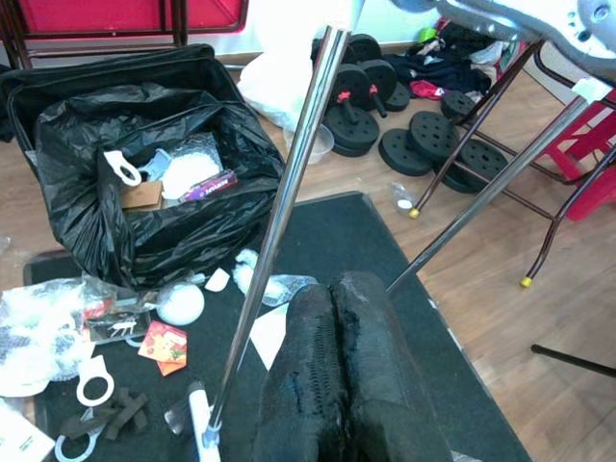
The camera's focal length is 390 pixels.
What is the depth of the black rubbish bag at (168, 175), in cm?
74.0
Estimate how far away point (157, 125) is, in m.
0.809
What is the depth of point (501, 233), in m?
1.269
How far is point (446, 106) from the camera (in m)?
1.515
